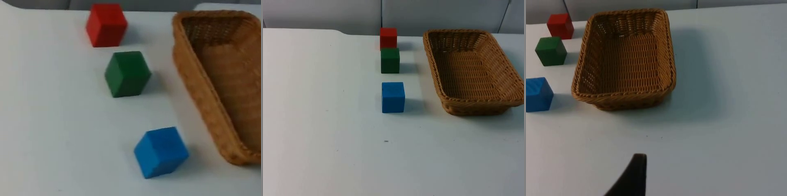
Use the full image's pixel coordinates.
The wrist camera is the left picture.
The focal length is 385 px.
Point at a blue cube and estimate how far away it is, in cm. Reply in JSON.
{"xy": [160, 151], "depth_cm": 51.6}
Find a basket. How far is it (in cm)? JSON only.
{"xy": [241, 78], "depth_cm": 72.1}
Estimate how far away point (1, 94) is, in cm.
55.6
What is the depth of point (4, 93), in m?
0.56
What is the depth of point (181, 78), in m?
0.68
